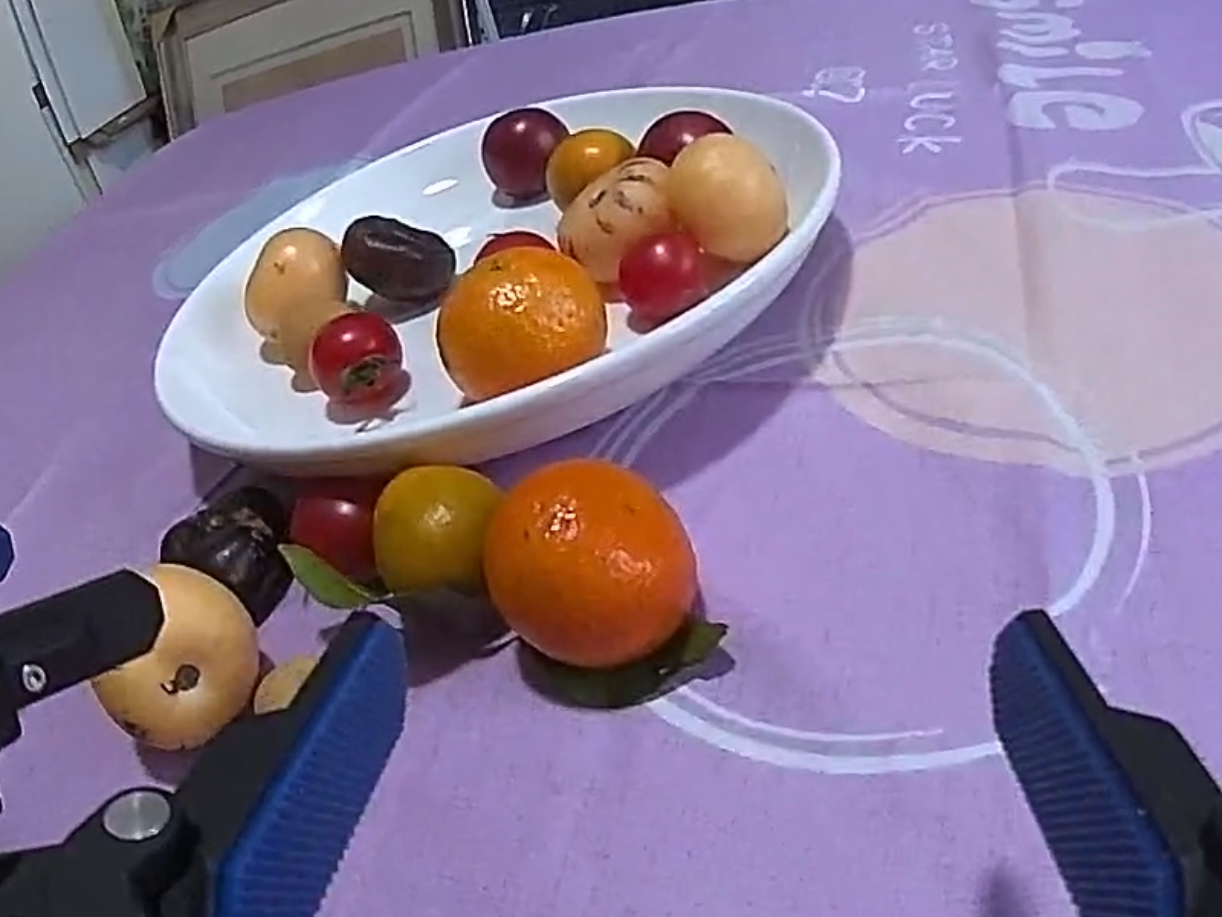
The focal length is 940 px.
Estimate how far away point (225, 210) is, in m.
0.55
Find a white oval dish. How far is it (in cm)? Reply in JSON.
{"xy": [239, 404], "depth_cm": 30.6}
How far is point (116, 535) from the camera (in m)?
0.29
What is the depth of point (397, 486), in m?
0.22
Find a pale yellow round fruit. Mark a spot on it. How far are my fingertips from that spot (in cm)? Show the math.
Where the fingertips would meet: pixel (703, 642), depth: about 12.9 cm
Pale yellow round fruit: pixel (723, 182), depth: about 28.6 cm
Ahead = object depth - fingertip depth = 28.6 - 12.9 = 15.7 cm
Right of the fingertips: about 0.7 cm
Down from the fingertips: about -9.9 cm
Distance = sqrt(ahead^2 + right^2 + down^2) = sqrt(15.7^2 + 0.7^2 + (-9.9)^2) = 18.6 cm
